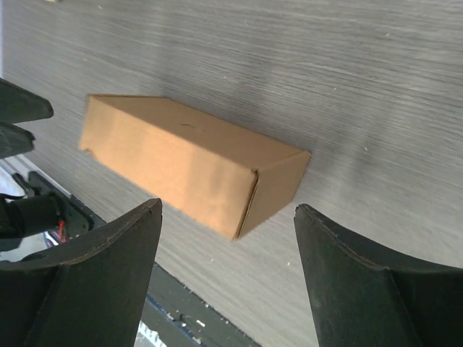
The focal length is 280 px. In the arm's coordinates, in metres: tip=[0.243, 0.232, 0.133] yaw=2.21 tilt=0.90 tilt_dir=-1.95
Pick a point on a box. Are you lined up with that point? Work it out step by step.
Box: pixel (226, 173)
Where the gripper would land if lowered vertically: (260, 194)
Gap right in the picture ≈ -0.018 m
Gap up in the picture ≈ 0.014 m
Picture right, in the arm's axes = (cos(yaw), sin(yaw)) = (cos(2.21), sin(2.21)) = (-0.597, 0.803)
Picture up, in the arm's axes = (-sin(yaw), cos(yaw)) = (-0.803, -0.597)
Move = gap right * picture right + gap up * picture up = -0.018 * (-0.597, 0.803) + 0.014 * (-0.803, -0.597) = (0.000, -0.023) m
Target = tip + move = (0.243, 0.232) + (0.000, -0.023) = (0.243, 0.209) m
Length of the move = sqrt(0.000^2 + (-0.023)^2) = 0.023 m
Lined up (within 0.02 m)? 0.023 >= 0.02, so no
